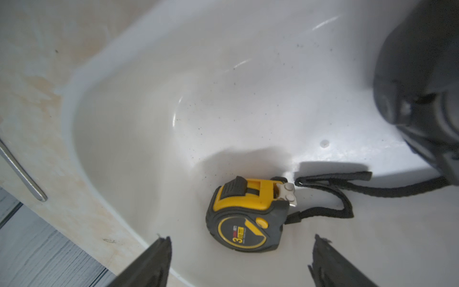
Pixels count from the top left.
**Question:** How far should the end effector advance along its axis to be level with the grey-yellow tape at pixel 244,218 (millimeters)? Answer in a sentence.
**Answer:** The grey-yellow tape at pixel 244,218 lies ahead of the gripper tips, along the gripper axis, by 17 millimeters.

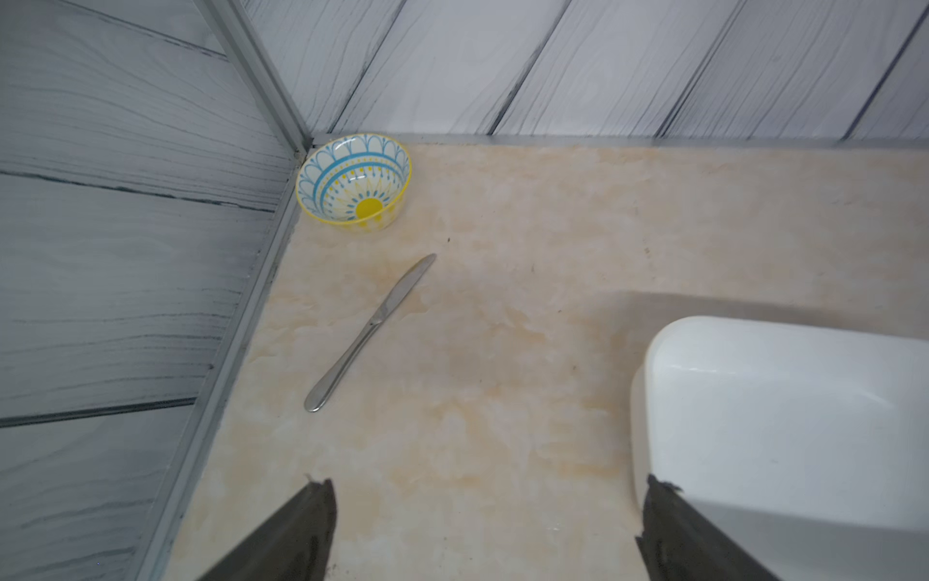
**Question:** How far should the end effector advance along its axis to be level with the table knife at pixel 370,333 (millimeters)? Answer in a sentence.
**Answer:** The table knife at pixel 370,333 lies ahead of the gripper tips, along the gripper axis, by 207 millimeters.

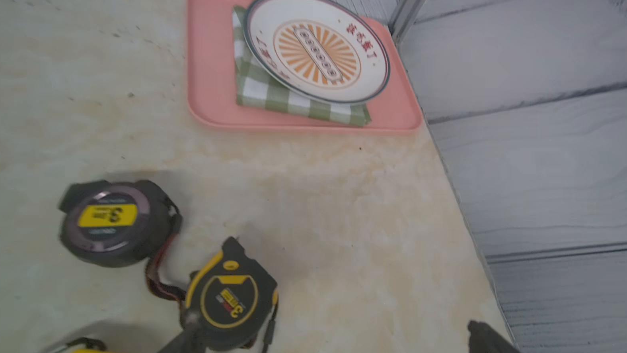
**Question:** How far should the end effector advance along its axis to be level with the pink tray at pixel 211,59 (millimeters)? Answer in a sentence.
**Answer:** The pink tray at pixel 211,59 lies ahead of the gripper tips, along the gripper axis, by 283 millimeters.

